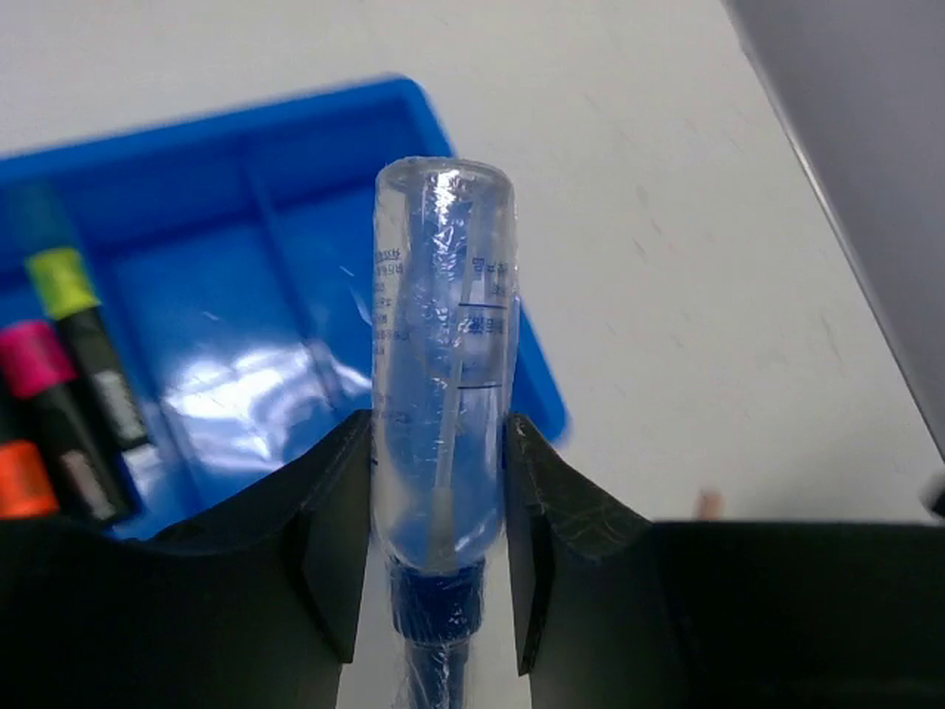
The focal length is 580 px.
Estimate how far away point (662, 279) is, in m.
0.41
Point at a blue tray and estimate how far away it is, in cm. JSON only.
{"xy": [222, 318], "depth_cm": 31.8}
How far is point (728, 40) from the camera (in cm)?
47.8
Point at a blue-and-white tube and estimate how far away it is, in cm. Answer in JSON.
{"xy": [443, 340], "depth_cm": 12.5}
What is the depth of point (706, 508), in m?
0.39
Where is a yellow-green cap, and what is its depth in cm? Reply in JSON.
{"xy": [62, 281], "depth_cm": 28.4}
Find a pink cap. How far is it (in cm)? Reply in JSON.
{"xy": [33, 362], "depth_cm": 27.4}
